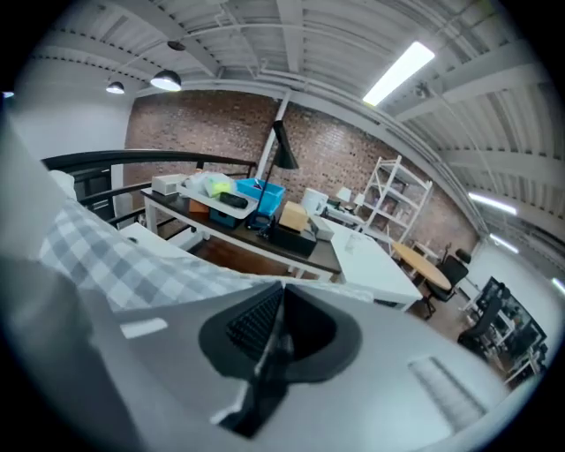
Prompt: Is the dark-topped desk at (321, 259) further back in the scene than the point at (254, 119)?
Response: No

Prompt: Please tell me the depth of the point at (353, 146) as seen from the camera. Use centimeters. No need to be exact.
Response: It's about 225cm away.

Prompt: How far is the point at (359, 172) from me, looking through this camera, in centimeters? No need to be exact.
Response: It's roughly 240cm from the lens.

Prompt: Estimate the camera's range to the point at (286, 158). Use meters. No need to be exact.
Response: I'd estimate 0.60m.

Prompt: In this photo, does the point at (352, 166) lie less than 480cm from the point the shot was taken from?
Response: Yes

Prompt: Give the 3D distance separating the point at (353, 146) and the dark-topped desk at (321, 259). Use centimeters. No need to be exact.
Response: Straight line: 262cm.

